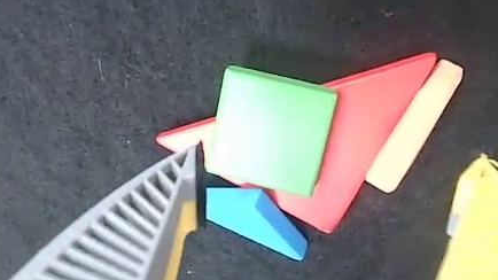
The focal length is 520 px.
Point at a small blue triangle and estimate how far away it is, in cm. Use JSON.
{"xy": [257, 218], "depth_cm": 16.9}
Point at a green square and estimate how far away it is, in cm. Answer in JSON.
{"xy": [269, 129], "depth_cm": 15.8}
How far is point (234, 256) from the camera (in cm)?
19.3
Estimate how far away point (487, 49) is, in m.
0.16
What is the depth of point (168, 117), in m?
0.18
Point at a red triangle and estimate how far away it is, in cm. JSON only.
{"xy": [363, 122], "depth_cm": 16.2}
